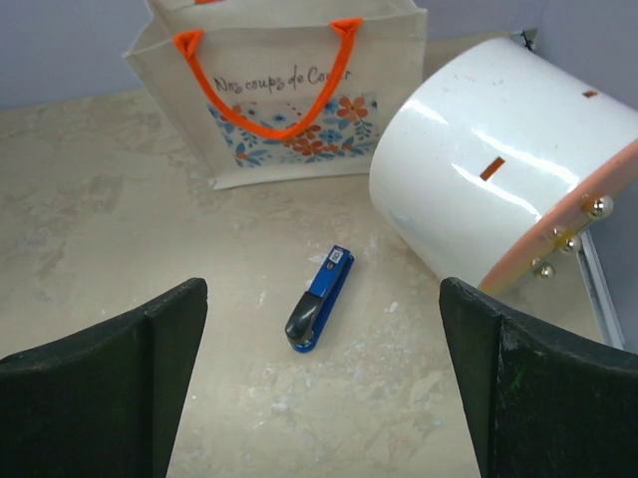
<question>By how much, and which way, is the orange handle at (186, 40) off to the side of the gripper? A rough figure will do.</question>
<answer>Left 15 centimeters</answer>
<question>How far are the pincers' tips from the canvas bag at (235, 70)? A rough figure will do.</question>
<answer>41 centimeters</answer>
<question>How much further along its pointing direction must the tool tip go to reach the level of the orange handle at (186, 40)? A rough figure will do.</question>
<answer>37 centimeters</answer>
